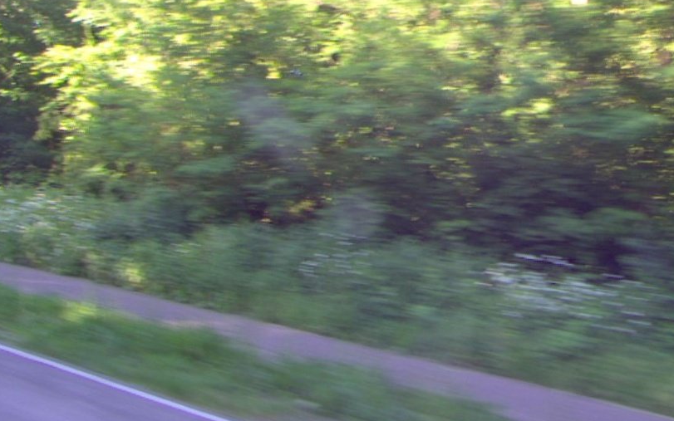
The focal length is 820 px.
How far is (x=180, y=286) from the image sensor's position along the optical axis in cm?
1230

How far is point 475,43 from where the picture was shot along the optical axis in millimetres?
12799

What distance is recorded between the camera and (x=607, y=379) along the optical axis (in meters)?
8.38

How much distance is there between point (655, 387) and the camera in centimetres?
798

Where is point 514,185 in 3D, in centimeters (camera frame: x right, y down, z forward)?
(263, -35, 1188)

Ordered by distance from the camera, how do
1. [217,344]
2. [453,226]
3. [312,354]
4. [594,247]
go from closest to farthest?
[217,344], [312,354], [594,247], [453,226]

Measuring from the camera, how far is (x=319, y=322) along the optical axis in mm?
10687

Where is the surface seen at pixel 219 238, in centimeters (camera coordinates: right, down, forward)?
(-183, 44, 1362)

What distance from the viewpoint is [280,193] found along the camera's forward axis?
13261 millimetres

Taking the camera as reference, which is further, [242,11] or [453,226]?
[242,11]

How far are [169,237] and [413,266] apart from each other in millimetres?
4245

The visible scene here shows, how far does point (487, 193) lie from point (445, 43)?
2386mm

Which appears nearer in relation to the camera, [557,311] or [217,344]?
[217,344]

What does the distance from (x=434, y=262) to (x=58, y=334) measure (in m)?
4.94

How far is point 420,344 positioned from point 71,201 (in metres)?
8.99

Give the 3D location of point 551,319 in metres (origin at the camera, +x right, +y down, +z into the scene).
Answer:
(2.60, 1.27, 9.66)

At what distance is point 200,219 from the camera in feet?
44.3

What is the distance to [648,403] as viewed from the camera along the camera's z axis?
26.1 feet

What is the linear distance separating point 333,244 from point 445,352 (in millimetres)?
2946

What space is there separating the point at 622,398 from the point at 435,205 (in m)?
4.88

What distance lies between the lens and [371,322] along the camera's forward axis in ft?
33.9

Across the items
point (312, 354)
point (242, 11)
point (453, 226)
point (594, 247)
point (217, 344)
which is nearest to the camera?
point (217, 344)

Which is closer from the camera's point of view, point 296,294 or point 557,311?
point 557,311
